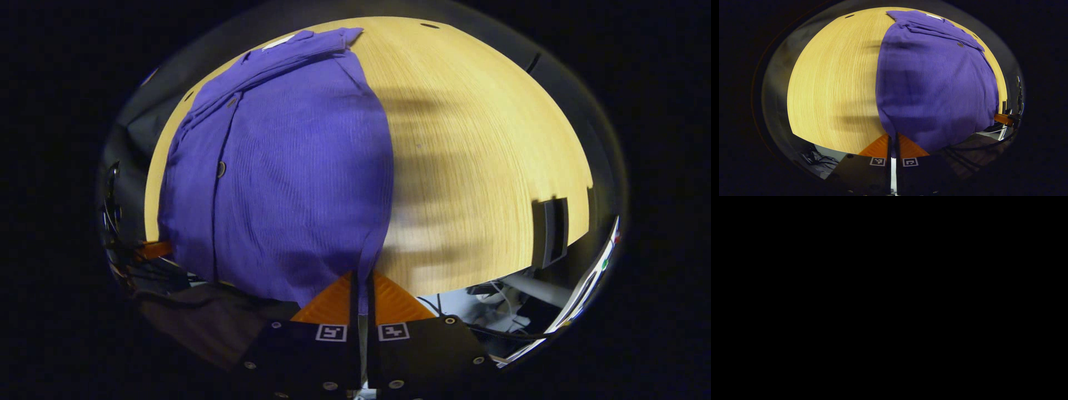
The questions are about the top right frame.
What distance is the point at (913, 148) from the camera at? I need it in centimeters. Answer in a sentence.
Along the camera's viewing axis, the point at (913, 148) is 9.0 cm out.

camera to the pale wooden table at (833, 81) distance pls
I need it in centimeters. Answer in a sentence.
The distance between the lens and the pale wooden table at (833, 81) is 13.7 cm.

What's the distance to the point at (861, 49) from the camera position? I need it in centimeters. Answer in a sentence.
The point at (861, 49) sits 14.8 cm from the camera.

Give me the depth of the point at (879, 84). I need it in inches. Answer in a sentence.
From the viewpoint of this photo, the point at (879, 84) is 5.3 in away.

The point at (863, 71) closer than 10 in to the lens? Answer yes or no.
yes

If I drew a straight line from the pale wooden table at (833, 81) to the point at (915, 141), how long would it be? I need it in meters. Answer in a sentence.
The pale wooden table at (833, 81) and the point at (915, 141) are 0.192 m apart.

